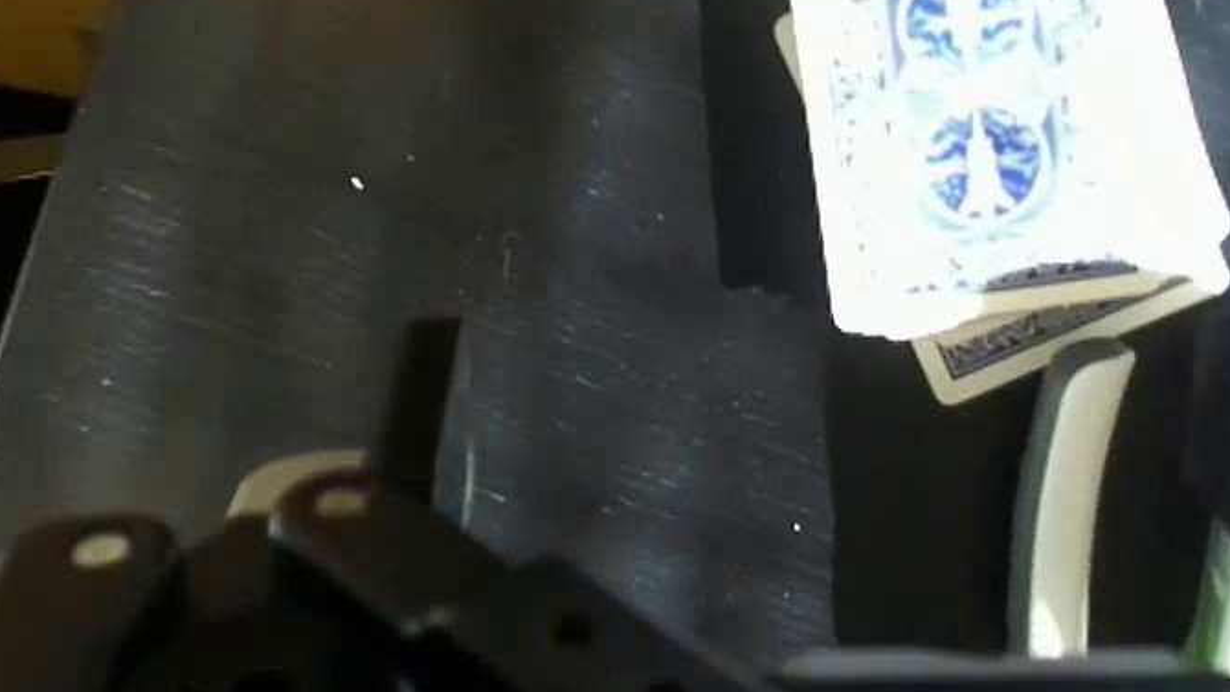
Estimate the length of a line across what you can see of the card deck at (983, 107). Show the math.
True size ≈ 7.7 cm
Edges: (809, 141), (1184, 69)
Apparent size = √((1184 − 809)² + (141 − 69)²) = 382 px
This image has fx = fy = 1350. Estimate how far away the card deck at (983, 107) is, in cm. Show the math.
Distance from the camera = focal length × true size ÷ apparent size = 1350 × 7.7 ÷ 382 = 27.2 cm
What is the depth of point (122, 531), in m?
0.109
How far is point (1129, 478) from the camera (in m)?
0.284
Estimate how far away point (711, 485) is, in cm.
28.9
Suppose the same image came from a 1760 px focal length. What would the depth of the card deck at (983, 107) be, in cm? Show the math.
Distance from the camera = focal length × true size ÷ apparent size = 1760 × 7.7 ÷ 382 = 35.5 cm
